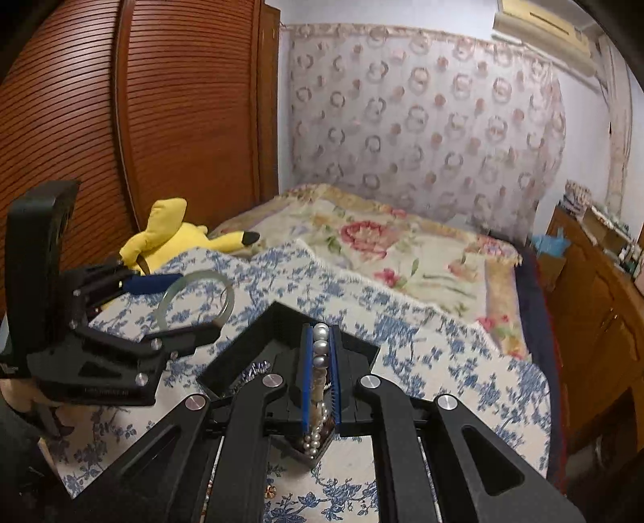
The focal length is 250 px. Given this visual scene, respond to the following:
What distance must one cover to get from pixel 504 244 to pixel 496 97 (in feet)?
3.763

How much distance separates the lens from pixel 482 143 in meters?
1.361

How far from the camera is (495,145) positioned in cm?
131.3

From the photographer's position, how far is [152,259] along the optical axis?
57.1 cm

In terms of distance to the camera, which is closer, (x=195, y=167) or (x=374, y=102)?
(x=195, y=167)

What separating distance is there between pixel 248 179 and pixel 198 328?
1243 millimetres

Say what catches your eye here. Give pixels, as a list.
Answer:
- pearl strand (320, 346)

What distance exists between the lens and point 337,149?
1.920 m

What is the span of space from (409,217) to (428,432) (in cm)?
130.3

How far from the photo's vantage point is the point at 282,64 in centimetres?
158.3

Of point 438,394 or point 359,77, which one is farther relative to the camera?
point 359,77

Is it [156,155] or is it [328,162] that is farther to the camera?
[328,162]

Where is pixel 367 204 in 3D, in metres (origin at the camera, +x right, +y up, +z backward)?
(0.259, 0.370, -1.323)

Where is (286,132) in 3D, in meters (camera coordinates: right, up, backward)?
(-0.315, 1.271, -2.001)

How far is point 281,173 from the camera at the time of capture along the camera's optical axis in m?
2.225

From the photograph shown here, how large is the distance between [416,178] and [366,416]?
2020mm

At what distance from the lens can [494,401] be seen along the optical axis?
21.6 centimetres

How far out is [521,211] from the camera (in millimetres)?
1425
